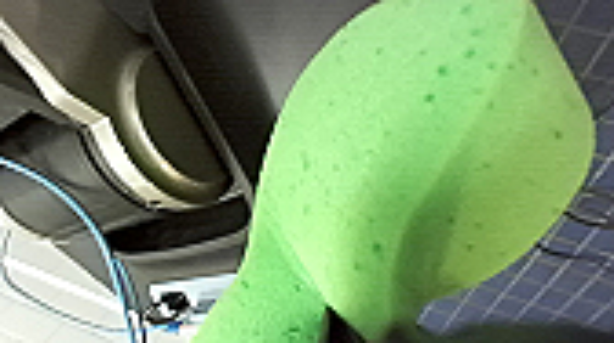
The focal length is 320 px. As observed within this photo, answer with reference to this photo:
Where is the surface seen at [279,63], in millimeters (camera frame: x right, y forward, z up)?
(-13, 229, 80)

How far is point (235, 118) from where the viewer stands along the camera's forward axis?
9.21 inches

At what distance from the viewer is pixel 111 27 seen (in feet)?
0.638

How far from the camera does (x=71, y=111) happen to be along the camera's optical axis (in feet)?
0.560

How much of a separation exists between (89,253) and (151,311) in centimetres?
10.5

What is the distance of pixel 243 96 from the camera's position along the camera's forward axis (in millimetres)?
238

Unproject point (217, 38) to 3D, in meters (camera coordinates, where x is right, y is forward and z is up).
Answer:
(-0.057, 0.225, 0.097)

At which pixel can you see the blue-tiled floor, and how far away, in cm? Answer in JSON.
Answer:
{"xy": [564, 275], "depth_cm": 58.2}

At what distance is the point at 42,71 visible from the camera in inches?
6.29

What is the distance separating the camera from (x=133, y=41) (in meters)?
0.204

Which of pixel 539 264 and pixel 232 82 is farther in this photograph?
pixel 539 264

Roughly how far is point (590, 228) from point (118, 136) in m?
0.701

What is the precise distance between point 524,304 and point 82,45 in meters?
0.802

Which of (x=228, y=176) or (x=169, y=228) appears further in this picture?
(x=169, y=228)

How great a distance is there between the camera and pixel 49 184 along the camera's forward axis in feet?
0.667

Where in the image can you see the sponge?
[411,173]

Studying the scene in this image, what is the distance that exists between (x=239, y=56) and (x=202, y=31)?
0.029 m

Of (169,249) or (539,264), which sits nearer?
(169,249)

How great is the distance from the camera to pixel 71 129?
0.634 feet
